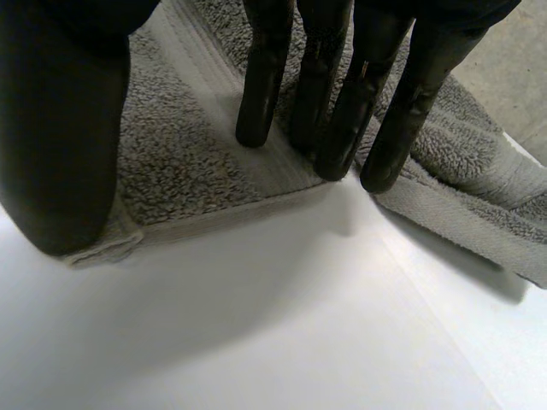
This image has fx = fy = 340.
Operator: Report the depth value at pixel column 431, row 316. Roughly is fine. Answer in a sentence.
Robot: Relative to the camera, pixel column 431, row 316 sits at a depth of 15 cm.
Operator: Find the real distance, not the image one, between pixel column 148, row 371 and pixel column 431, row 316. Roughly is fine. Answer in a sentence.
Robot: Taking depth into account, pixel column 148, row 371 and pixel column 431, row 316 are 12 cm apart.
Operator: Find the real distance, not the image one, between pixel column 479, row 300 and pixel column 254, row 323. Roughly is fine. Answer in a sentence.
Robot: The direct distance between pixel column 479, row 300 and pixel column 254, row 323 works out to 13 cm.
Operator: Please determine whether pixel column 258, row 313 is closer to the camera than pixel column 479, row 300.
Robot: Yes
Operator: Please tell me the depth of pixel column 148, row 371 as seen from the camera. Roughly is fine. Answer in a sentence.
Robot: Pixel column 148, row 371 lies at roughly 9 cm from the camera.
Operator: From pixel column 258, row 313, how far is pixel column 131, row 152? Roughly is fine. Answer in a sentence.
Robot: The segment joining pixel column 258, row 313 and pixel column 131, row 152 has a length of 8 cm.
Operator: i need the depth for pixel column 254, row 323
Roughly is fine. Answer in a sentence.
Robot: Along the camera's viewing axis, pixel column 254, row 323 is 11 cm out.
